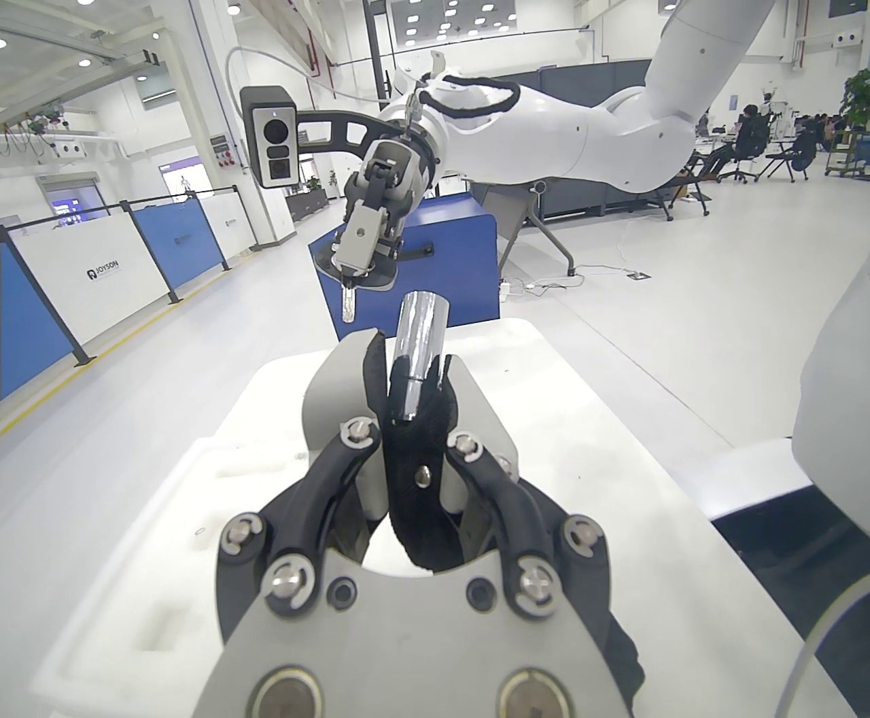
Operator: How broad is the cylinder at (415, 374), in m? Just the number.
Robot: 0.018
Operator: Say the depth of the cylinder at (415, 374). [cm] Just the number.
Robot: 12.3
